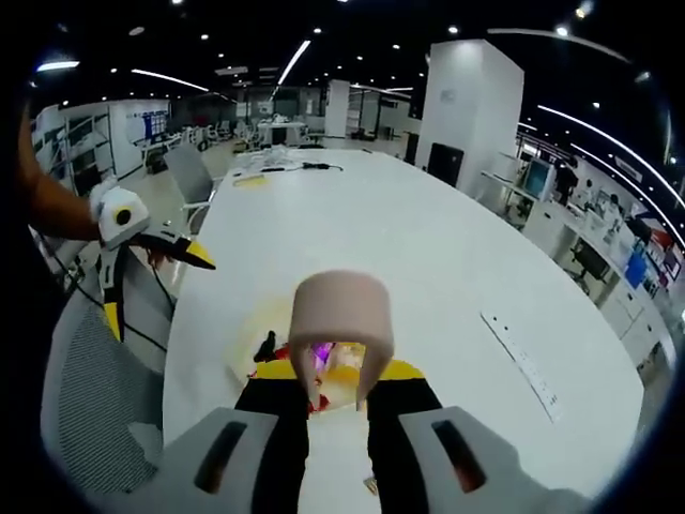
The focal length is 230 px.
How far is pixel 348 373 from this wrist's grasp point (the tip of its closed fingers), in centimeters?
17.0

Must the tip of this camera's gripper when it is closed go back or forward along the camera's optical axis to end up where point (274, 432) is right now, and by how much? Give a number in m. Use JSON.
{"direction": "back", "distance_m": 0.079}

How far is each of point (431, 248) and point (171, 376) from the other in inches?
24.83

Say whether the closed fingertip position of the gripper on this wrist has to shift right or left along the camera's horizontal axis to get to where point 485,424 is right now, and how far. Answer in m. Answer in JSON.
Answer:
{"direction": "right", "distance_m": 0.200}

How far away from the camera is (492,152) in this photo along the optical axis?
7.390ft

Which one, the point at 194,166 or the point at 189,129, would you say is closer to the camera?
the point at 194,166

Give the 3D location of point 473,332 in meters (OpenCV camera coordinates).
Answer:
(0.249, 0.135, 0.353)

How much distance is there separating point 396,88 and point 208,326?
7.23 metres

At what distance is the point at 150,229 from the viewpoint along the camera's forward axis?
0.24m

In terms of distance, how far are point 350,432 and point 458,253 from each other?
52.3cm

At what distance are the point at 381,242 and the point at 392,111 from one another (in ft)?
21.80

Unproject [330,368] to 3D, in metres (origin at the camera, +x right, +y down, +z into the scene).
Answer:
(-0.013, 0.146, 0.277)

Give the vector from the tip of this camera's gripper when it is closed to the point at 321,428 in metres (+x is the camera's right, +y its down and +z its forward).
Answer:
(-0.033, 0.152, 0.093)

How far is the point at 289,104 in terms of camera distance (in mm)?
5326

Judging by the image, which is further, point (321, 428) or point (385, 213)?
point (385, 213)

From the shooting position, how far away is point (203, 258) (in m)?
0.27

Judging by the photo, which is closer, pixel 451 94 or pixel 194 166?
pixel 194 166

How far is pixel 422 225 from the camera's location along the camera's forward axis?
676 millimetres

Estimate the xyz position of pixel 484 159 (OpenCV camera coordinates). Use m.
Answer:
(1.866, -1.301, 2.274)

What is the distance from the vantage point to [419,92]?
275.3 cm

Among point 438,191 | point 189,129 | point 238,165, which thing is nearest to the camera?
point 438,191

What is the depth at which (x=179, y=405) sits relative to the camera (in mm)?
203

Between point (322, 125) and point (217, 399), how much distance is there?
6.96 m

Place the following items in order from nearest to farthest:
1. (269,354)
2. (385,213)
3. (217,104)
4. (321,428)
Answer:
(321,428), (269,354), (385,213), (217,104)

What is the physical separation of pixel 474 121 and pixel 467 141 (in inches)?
11.65

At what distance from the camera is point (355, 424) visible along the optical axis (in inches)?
8.96

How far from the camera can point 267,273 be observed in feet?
1.45
